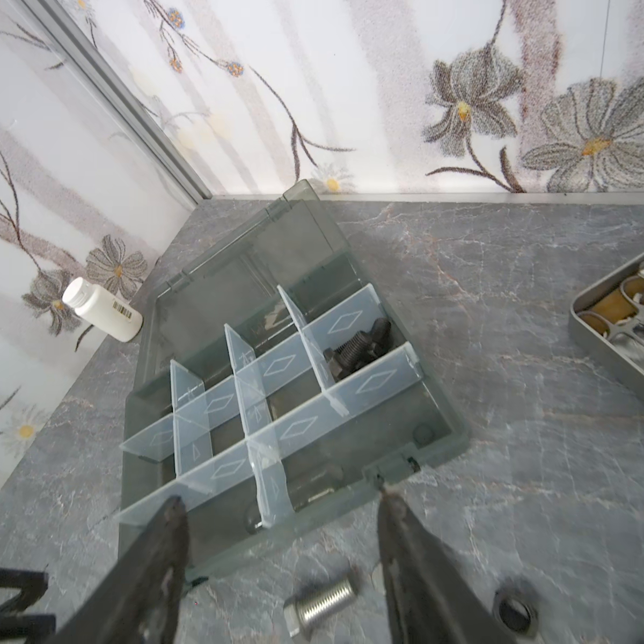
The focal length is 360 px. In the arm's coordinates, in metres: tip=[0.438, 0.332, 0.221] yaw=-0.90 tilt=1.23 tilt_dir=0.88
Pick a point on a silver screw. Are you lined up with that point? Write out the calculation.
Silver screw: pixel (321, 606)
Spot straight below the gripper: (444, 589)
Gap right in the picture: about -0.078 m
Gap up in the picture: about -0.005 m
Picture right, in the arm's axes = (cos(yaw), sin(yaw)) = (cos(-0.90), sin(-0.90)) = (0.622, -0.783)
Picture up, in the arm's axes = (-sin(yaw), cos(yaw)) = (0.783, 0.622)
Move = gap right * picture right + gap up * picture up = -0.078 * (0.622, -0.783) + (-0.005) * (0.783, 0.622) = (-0.052, 0.058) m
Goal = tip + move = (0.438, 0.332) + (-0.052, 0.058) = (0.386, 0.390) m
Length of the move = sqrt((-0.052)^2 + 0.058^2) = 0.078 m
Lined up (within 0.02 m)? 0.078 >= 0.02, so no
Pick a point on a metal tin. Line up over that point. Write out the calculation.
Metal tin: pixel (587, 311)
Spot straight below the gripper: (444, 589)
Gap right in the picture: about 0.145 m
Gap up in the picture: about 0.142 m
Picture right, in the arm's axes = (cos(yaw), sin(yaw)) = (cos(-0.90), sin(-0.90)) = (0.622, -0.783)
Picture up, in the arm's axes = (-sin(yaw), cos(yaw)) = (0.783, 0.622)
Move = gap right * picture right + gap up * picture up = 0.145 * (0.622, -0.783) + 0.142 * (0.783, 0.622) = (0.201, -0.025) m
Goal = tip + move = (0.438, 0.332) + (0.201, -0.025) = (0.639, 0.307) m
Length of the move = sqrt(0.201^2 + (-0.025)^2) = 0.203 m
Already lined up (within 0.02 m)? 0.203 >= 0.02, so no
